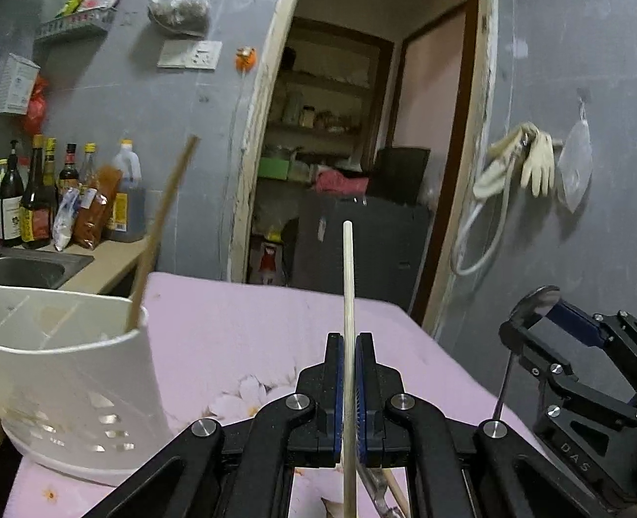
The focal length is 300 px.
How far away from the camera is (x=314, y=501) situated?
167 millimetres

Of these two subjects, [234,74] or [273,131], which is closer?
[234,74]

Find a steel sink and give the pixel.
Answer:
[15, 267]

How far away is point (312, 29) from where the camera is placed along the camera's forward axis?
5.615 feet

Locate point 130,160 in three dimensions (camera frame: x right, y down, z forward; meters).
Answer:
(-0.474, -0.244, 0.621)

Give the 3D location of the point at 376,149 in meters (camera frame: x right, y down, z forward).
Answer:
(0.398, -0.777, 2.003)

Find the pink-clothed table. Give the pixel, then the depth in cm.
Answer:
[246, 326], 39.9 cm

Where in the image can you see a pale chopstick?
[348, 278]

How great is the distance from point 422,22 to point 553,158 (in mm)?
1489

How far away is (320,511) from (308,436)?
0.16 m

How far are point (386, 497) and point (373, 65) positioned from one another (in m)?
2.39

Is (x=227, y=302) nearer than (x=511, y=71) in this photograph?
Yes

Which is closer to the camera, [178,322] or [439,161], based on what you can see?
[178,322]

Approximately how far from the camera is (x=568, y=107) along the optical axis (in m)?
0.59

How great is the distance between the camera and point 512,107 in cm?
82.8

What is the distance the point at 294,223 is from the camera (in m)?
1.81

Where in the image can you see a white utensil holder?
(65, 366)

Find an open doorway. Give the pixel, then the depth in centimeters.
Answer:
[369, 130], 199.6 centimeters

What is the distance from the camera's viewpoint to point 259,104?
2.396 ft

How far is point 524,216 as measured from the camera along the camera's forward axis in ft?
2.61

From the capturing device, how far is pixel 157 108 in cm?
65.4

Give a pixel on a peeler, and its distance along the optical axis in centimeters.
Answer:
[393,514], 15.9 centimeters

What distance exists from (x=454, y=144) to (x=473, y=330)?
695 millimetres
